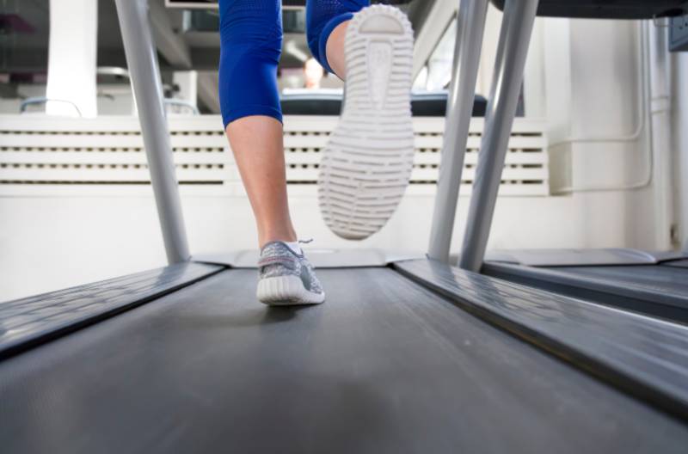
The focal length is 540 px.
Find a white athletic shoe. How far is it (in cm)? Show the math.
Pixel: (370, 127)
Edges: (354, 239), (387, 7)
Apparent span = √((387 - 354)² + (239 - 7)²) = 234 px
Actual span ≈ 28.3 cm
Distance = focal length · actual span / apparent span = 540 · 28.3 / 234 = 65.3 cm
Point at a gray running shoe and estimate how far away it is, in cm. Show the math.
Pixel: (286, 278)
Edges: (261, 253), (319, 303)
Apparent span = √((319 - 261)² + (303 - 253)²) = 77 px
Actual span ≈ 11.0 cm
Distance = focal length · actual span / apparent span = 540 · 11.0 / 77 = 77.1 cm
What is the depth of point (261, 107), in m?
0.763
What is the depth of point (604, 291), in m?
1.101
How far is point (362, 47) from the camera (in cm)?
65.5
